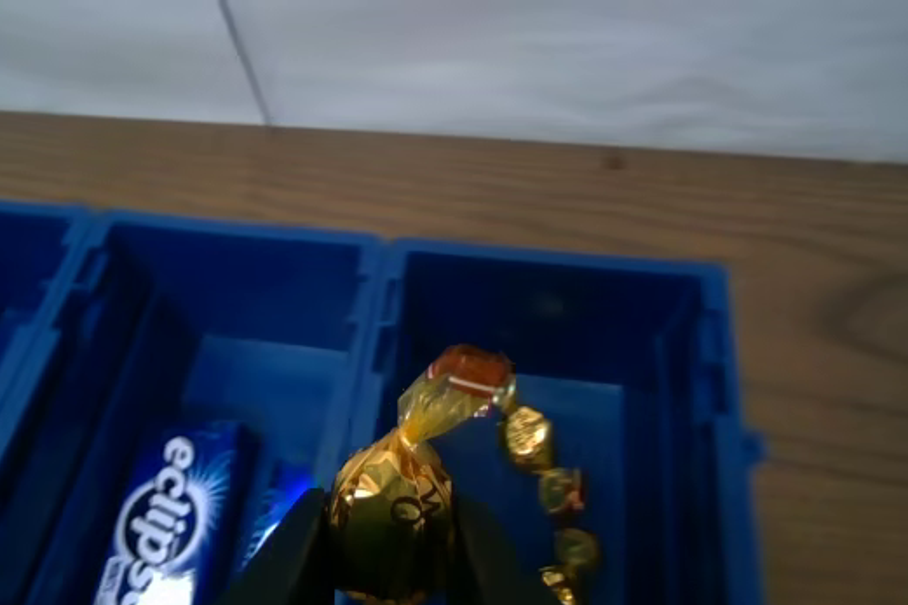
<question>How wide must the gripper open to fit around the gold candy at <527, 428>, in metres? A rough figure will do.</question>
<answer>about 0.02 m</answer>
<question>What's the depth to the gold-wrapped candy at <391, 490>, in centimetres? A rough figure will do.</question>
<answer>about 8 cm</answer>
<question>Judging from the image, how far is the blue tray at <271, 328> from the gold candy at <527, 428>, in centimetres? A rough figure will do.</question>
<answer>about 11 cm</answer>
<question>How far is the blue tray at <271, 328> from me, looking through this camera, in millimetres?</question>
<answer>about 239 mm</answer>
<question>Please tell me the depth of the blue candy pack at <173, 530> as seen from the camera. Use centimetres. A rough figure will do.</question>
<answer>about 20 cm</answer>
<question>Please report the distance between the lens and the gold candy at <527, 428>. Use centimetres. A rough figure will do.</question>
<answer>about 22 cm</answer>
